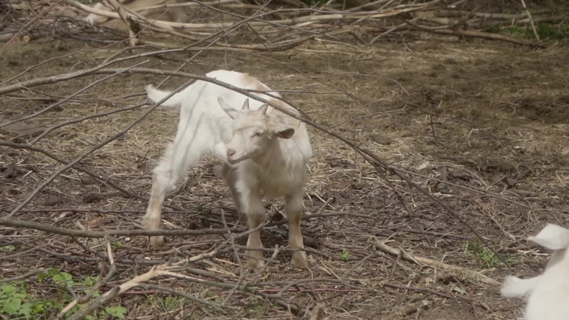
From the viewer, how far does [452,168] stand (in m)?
5.48

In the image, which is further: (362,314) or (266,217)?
(266,217)

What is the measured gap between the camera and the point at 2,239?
4.02m

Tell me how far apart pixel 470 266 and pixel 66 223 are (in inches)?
99.4

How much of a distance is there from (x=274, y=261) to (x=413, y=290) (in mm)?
824

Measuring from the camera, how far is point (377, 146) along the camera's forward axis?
5.93 metres

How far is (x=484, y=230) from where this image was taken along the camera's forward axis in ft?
15.0

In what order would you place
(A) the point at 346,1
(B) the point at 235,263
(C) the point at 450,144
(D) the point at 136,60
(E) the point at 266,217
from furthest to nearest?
1. (A) the point at 346,1
2. (D) the point at 136,60
3. (C) the point at 450,144
4. (E) the point at 266,217
5. (B) the point at 235,263

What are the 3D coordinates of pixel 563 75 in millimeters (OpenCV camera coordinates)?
(3120, -947, 7816)

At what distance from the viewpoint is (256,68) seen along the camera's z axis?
7883mm

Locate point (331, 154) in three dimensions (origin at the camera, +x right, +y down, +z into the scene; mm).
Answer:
(385, -49, 5742)

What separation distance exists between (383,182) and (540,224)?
118 cm

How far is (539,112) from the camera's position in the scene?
6.74 meters

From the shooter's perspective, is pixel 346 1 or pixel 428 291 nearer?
pixel 428 291

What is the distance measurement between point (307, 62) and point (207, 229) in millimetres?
4258

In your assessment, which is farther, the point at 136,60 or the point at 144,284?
the point at 136,60

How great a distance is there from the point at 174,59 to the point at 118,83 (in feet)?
3.28

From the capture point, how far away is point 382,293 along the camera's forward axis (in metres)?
3.73

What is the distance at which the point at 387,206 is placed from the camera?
4.89 metres

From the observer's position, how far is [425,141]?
6020mm

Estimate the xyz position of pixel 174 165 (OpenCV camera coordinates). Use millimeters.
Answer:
(-696, 35, 4402)

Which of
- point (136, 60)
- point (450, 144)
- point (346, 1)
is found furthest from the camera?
point (346, 1)

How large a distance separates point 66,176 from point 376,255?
2.47 m
